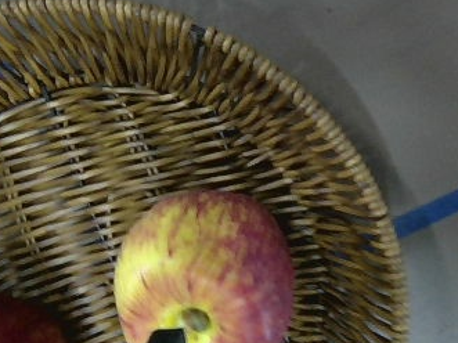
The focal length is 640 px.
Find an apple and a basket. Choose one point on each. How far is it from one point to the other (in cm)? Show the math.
Apple: at (204, 264), depth ≈ 21.7 cm
Basket: at (33, 122), depth ≈ 25.6 cm
Difference across the image ≈ 9.0 cm
Depth difference = 25.6 − 21.7 = 3.9 cm
Distance = √(difference across the image² + depth difference²) = √(9.0² + 3.9²) = 9.8 cm
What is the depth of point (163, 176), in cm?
26.3
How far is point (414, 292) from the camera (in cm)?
28.2
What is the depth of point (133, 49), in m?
0.239
